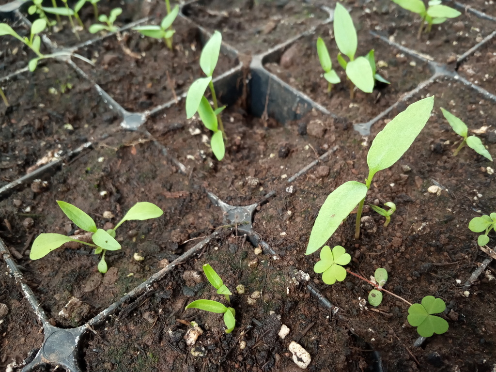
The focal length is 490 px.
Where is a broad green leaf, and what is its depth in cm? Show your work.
Pixel: (398, 136)
Edge pixels: (369, 178), (432, 96)
Size in the image = √((432 - 369)² + (178 - 96)²) = 103 px
True size ≈ 2.3 cm
Distance = focal length × true size / size in the image = 490 × 2.3 / 103 = 10.9 cm
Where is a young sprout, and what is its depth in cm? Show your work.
Pixel: (89, 226)
Edge pixels: (31, 247), (163, 212)
Size in the image = √((163 - 31)² + (247 - 212)²) = 137 px
True size ≈ 3.6 cm
Distance = focal length × true size / size in the image = 490 × 3.6 / 137 = 12.9 cm
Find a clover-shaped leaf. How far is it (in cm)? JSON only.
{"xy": [426, 317], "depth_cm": 11.8}
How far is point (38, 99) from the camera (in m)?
0.18
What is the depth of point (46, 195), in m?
0.15
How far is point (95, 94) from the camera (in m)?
0.18
